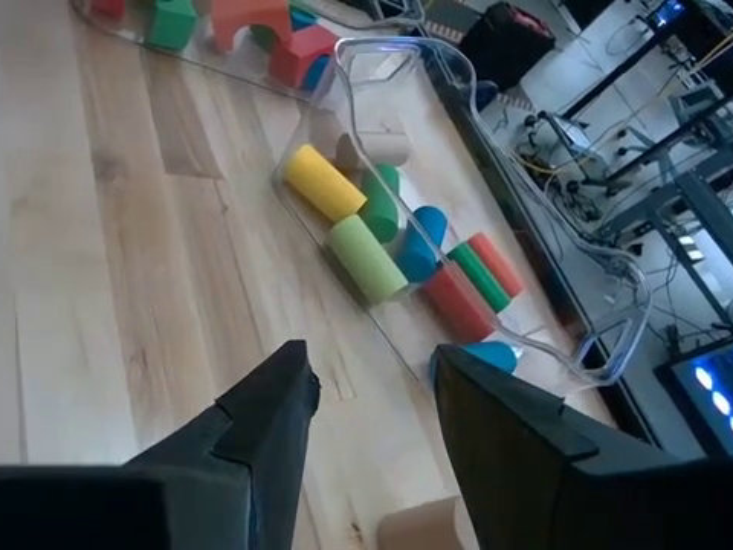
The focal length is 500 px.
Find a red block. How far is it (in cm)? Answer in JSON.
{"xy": [312, 40], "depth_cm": 43.4}
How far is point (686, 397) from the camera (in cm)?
229.2
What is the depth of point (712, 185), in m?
2.705
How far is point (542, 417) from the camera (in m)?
0.071
